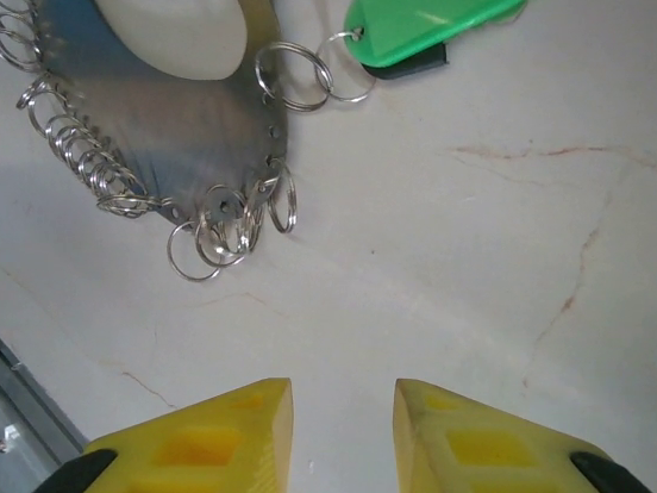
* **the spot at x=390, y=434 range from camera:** 6 inches
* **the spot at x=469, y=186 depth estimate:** 4 inches
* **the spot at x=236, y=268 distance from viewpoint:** 7 inches
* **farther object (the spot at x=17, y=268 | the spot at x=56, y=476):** the spot at x=17, y=268
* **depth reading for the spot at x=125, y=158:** 8 inches
